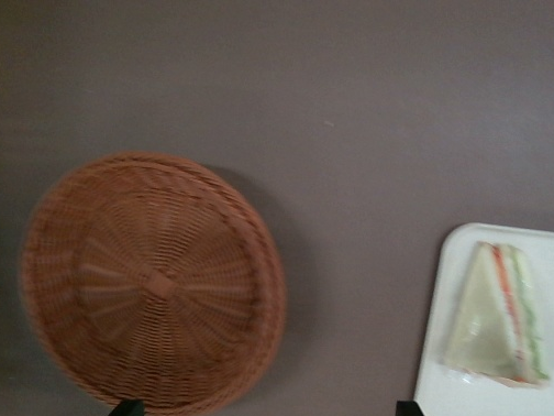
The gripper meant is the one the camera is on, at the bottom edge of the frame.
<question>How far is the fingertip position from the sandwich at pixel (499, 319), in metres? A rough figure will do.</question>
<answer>0.38 metres.</answer>
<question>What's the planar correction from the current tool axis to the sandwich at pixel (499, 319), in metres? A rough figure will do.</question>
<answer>0.23 metres right and 0.05 metres down.</answer>
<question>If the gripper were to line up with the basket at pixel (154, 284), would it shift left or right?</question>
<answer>Left.</answer>
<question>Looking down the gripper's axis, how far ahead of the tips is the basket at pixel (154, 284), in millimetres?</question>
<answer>333 millimetres.</answer>
